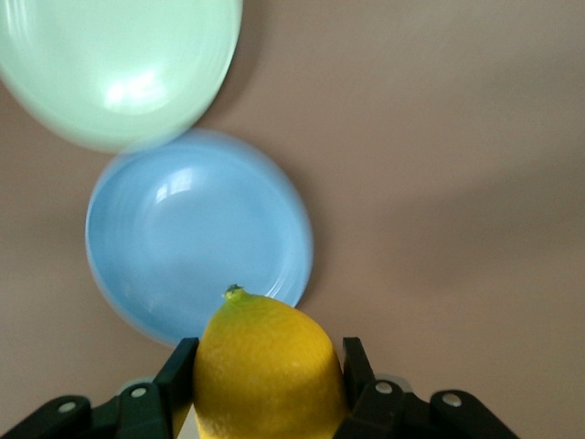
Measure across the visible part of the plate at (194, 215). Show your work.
Real span: about 19.8 cm
Edges: (90, 267), (301, 199)
Span in pixels = sqrt((301 - 90)^2 + (267 - 199)^2) = 222 px
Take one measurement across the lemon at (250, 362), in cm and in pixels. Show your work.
Real span: about 5.5 cm
Edges: (195, 362), (338, 362)
Span in pixels = 338 - 195 = 143 px
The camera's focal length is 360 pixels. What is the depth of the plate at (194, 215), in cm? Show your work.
Depth = focal length * real span / span in pixels = 360 * 19.8 / 222 = 32.1 cm
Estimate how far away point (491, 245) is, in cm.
30.9
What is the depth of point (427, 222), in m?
0.308
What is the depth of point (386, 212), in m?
0.309
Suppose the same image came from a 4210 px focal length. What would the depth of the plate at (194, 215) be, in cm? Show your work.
Depth = focal length * real span / span in pixels = 4210 * 19.8 / 222 = 375.5 cm
